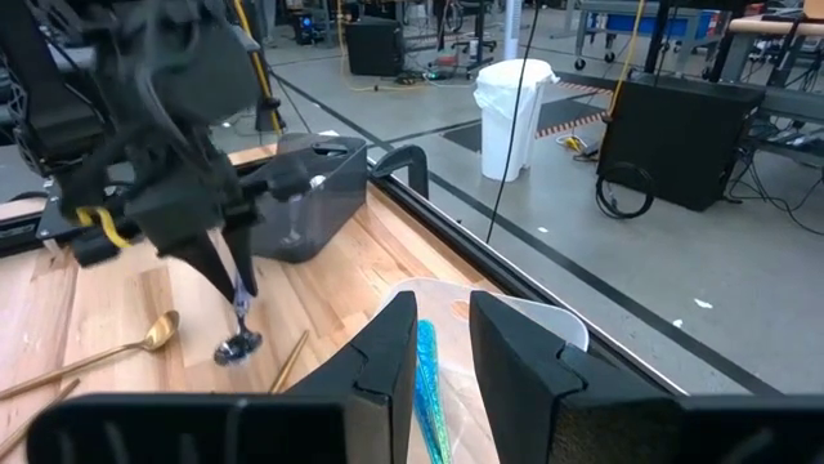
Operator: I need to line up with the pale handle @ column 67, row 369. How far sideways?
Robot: 30.8 centimetres to the left
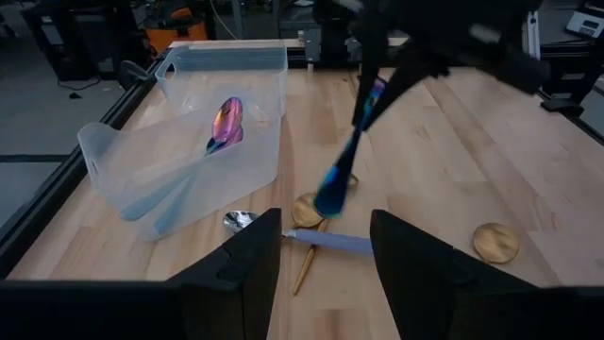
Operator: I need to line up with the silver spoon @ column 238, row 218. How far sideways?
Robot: 8.0 centimetres to the left
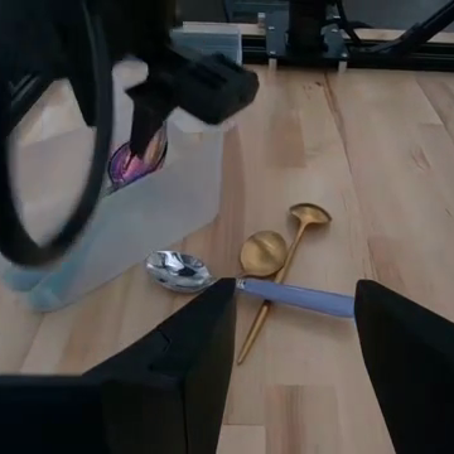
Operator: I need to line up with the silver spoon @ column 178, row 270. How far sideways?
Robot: 7.8 centimetres to the left
